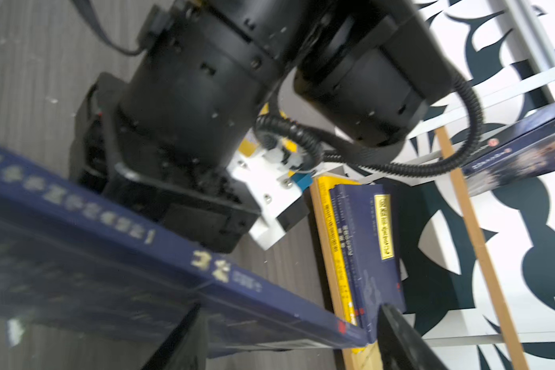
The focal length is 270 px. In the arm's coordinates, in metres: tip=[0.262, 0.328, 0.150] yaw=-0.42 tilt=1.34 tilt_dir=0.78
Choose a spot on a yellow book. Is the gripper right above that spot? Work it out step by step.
Yellow book: pixel (326, 182)
Spot straight below the gripper: (95, 346)
Offset right in the picture ~ 0.194 m
Offset up in the picture ~ 0.196 m
Picture right, in the arm's axes = (cos(yaw), sin(yaw)) = (cos(-0.42), sin(-0.42)) = (0.913, -0.408)
Picture up, in the arm's axes = (-sin(yaw), cos(yaw)) = (0.408, 0.913)
Move = offset right * picture right + offset up * picture up = 0.194 * (0.913, -0.408) + 0.196 * (0.408, 0.913) = (0.257, 0.100) m
New position = tip + move = (0.262, 0.328) + (0.257, 0.100) = (0.519, 0.428) m
Distance to move = sqrt(0.257**2 + 0.100**2) = 0.276 m
Lined up (within 0.02 m)? 0.276 >= 0.02, so no
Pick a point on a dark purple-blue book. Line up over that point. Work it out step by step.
Dark purple-blue book: pixel (363, 202)
Spot straight below the gripper: (95, 346)
Offset right in the picture ~ 0.252 m
Offset up in the picture ~ 0.185 m
Picture right, in the arm's axes = (cos(yaw), sin(yaw)) = (cos(-0.42), sin(-0.42)) = (0.913, -0.408)
Picture up, in the arm's axes = (-sin(yaw), cos(yaw)) = (0.408, 0.913)
Move = offset right * picture right + offset up * picture up = 0.252 * (0.913, -0.408) + 0.185 * (0.408, 0.913) = (0.306, 0.066) m
New position = tip + move = (0.262, 0.328) + (0.306, 0.066) = (0.568, 0.394) m
Distance to move = sqrt(0.306**2 + 0.066**2) = 0.313 m
Lined up before the move (within 0.02 m)? 0.313 >= 0.02, so no
